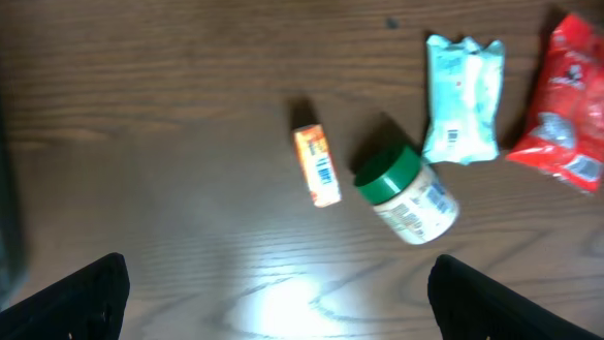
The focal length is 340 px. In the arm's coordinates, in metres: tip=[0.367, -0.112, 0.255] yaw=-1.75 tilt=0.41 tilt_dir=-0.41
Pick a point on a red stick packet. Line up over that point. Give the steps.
Red stick packet: pixel (559, 148)
Where the gripper would land: (250, 171)
Error right in the picture ≈ 0.314 m
Error up in the picture ≈ 0.029 m
Picture right, in the arm's axes = (cos(yaw), sin(yaw)) = (cos(-1.75), sin(-1.75)) = (-0.178, -0.984)
Picture up, in the arm's axes = (-sin(yaw), cos(yaw)) = (0.984, -0.178)
Move = error right · picture right + error up · picture up = 0.314 · (-0.178, -0.984) + 0.029 · (0.984, -0.178) = (-0.027, -0.314) m
Goal = tip + move = (0.367, -0.112) + (-0.027, -0.314) = (0.340, -0.426) m
Length of the move = √((-0.027)² + (-0.314)²) = 0.315 m
Lined up already (within 0.02 m)? 0.315 ≥ 0.02, so no
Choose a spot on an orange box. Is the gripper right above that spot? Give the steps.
Orange box: pixel (313, 153)
Where the gripper would land: (250, 171)
Error right in the picture ≈ 0.056 m
Error up in the picture ≈ 0.023 m
Picture right, in the arm's axes = (cos(yaw), sin(yaw)) = (cos(-1.75), sin(-1.75)) = (-0.178, -0.984)
Picture up, in the arm's axes = (-sin(yaw), cos(yaw)) = (0.984, -0.178)
Move = error right · picture right + error up · picture up = 0.056 · (-0.178, -0.984) + 0.023 · (0.984, -0.178) = (0.013, -0.059) m
Goal = tip + move = (0.367, -0.112) + (0.013, -0.059) = (0.380, -0.171) m
Length of the move = √(0.013² + (-0.059)²) = 0.060 m
Lined up (within 0.02 m)? 0.060 ≥ 0.02, so no
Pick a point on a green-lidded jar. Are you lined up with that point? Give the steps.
Green-lidded jar: pixel (399, 185)
Where the gripper would land: (250, 171)
Error right in the picture ≈ 0.132 m
Error up in the picture ≈ -0.005 m
Picture right, in the arm's axes = (cos(yaw), sin(yaw)) = (cos(-1.75), sin(-1.75)) = (-0.178, -0.984)
Picture up, in the arm's axes = (-sin(yaw), cos(yaw)) = (0.984, -0.178)
Move = error right · picture right + error up · picture up = 0.132 · (-0.178, -0.984) + (-0.005) · (0.984, -0.178) = (-0.028, -0.129) m
Goal = tip + move = (0.367, -0.112) + (-0.028, -0.129) = (0.339, -0.241) m
Length of the move = √((-0.028)² + (-0.129)²) = 0.132 m
Lined up (within 0.02 m)? 0.132 ≥ 0.02, so no
